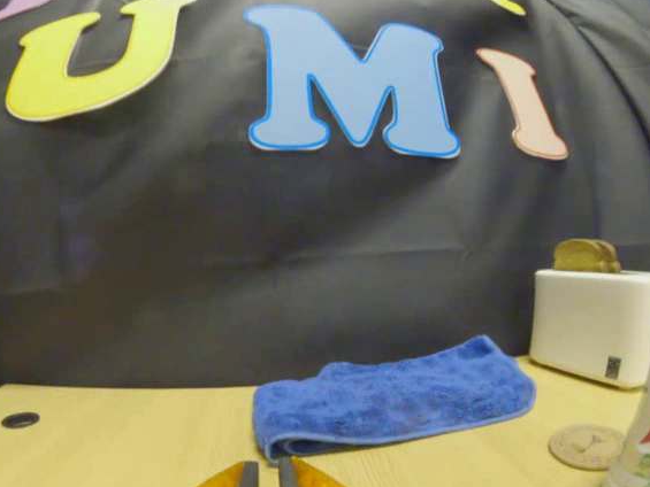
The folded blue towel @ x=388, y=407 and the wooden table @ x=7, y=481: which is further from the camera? The folded blue towel is the more distant one.
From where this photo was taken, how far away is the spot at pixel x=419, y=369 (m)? The spot at pixel x=419, y=369 sits about 0.478 meters away.
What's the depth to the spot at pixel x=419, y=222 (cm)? About 55.3 centimeters.
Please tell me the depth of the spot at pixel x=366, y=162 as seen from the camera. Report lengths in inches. Close to 21.1 inches.
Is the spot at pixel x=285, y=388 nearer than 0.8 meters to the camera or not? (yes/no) yes
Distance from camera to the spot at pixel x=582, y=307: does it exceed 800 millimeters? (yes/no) no
